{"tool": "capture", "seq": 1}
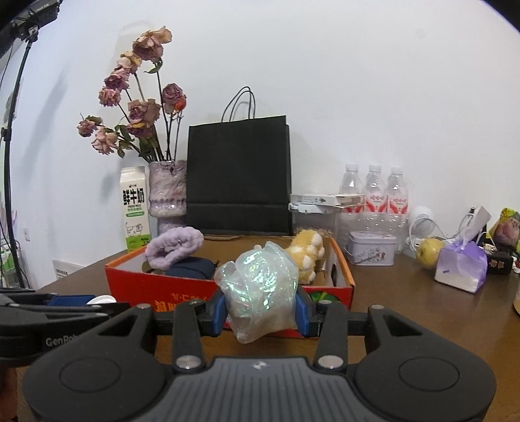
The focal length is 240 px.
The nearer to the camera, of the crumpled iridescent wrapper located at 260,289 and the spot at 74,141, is the crumpled iridescent wrapper located at 260,289.
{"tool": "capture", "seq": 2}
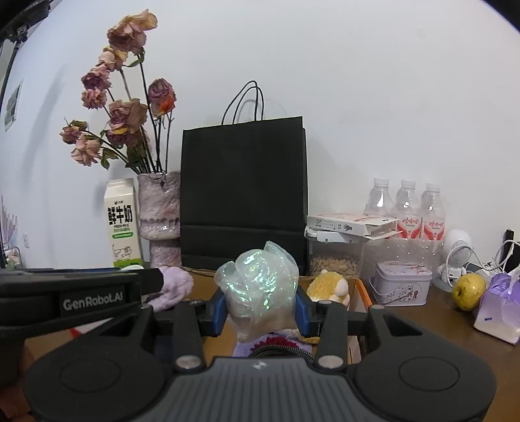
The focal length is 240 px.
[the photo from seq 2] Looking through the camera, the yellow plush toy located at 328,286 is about 300 millimetres away.
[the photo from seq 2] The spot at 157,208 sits 476 millimetres from the camera.
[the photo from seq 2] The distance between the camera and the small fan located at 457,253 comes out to 381 millimetres.
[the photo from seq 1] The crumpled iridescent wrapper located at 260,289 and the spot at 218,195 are 463 millimetres apart.
